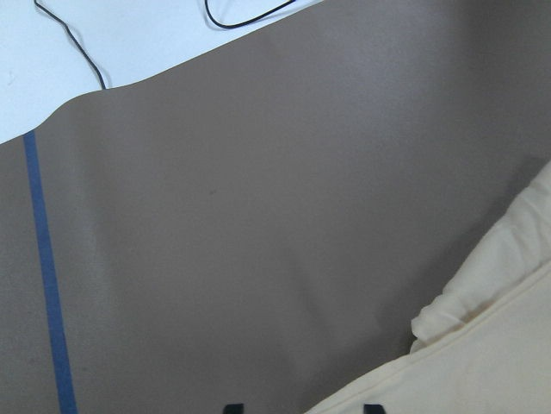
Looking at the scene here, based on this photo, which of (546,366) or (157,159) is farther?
(157,159)

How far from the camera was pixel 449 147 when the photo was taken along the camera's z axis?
250 mm

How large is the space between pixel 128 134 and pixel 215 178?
0.259 feet

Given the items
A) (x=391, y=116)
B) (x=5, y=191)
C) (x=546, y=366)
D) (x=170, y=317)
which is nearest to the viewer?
(x=546, y=366)

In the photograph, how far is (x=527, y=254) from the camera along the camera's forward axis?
220 millimetres

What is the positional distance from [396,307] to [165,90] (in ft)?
0.733

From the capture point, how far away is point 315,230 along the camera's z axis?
0.802 feet

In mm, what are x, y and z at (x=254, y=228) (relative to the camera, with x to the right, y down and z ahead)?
(-13, 12, 251)

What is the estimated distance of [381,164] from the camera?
0.831ft

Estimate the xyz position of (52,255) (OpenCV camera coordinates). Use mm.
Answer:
(-149, 31, 267)

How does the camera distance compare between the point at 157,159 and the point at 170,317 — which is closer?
the point at 170,317

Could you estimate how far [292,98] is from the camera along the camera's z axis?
0.924ft

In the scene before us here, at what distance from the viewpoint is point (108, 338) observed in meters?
0.241

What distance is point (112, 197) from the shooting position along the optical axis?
27.6 cm

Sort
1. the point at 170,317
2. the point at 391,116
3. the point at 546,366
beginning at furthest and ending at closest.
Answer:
the point at 391,116 → the point at 170,317 → the point at 546,366

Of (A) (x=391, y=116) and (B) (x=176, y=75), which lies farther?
(B) (x=176, y=75)

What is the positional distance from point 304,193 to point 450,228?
3.49 inches

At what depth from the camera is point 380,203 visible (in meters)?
0.244

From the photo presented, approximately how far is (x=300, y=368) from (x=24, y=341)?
17.2 centimetres

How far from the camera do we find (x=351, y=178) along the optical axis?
0.830ft

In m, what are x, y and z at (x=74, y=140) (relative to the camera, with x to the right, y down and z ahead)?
(-0.151, -0.052, 0.300)

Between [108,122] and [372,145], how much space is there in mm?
194

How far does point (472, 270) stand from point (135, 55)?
1.263 feet
